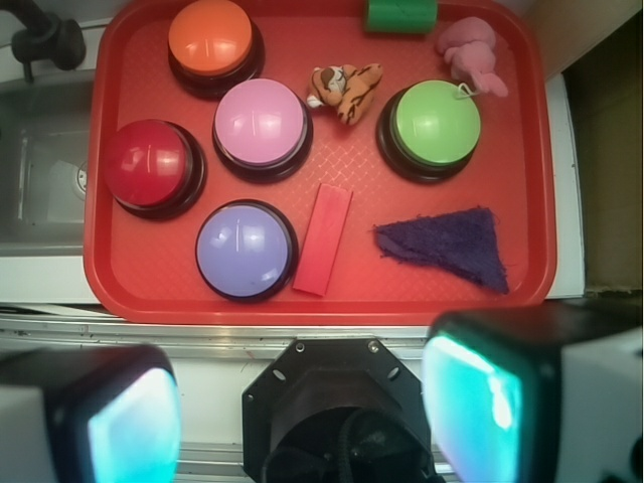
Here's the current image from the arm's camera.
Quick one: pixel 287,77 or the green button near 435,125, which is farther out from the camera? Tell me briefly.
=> Pixel 287,77 is the more distant one.
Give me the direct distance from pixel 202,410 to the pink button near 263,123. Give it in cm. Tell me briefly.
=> About 26cm, straight-line.
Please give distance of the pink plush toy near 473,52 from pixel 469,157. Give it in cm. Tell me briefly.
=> It's about 9cm.
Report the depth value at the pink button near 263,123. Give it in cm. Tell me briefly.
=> Roughly 27cm.
